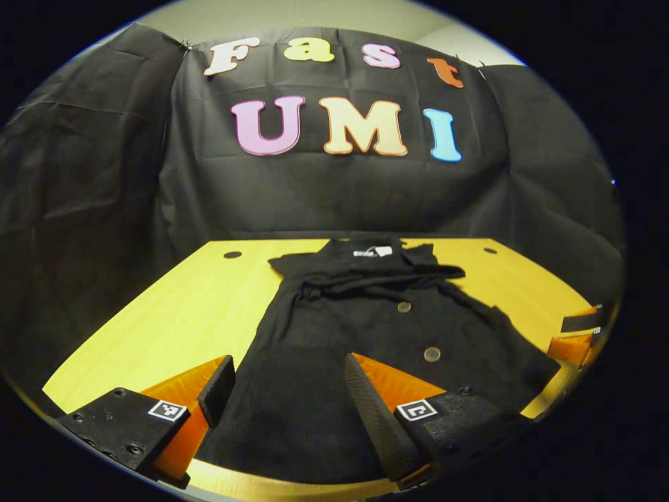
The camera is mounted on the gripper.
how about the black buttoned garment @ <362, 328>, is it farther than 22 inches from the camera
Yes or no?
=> no
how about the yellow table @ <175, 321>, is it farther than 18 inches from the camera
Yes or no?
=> no
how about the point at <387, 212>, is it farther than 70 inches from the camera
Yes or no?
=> no
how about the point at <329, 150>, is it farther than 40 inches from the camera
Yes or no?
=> no
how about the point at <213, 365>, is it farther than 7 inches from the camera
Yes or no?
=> no
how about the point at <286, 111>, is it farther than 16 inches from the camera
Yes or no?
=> yes
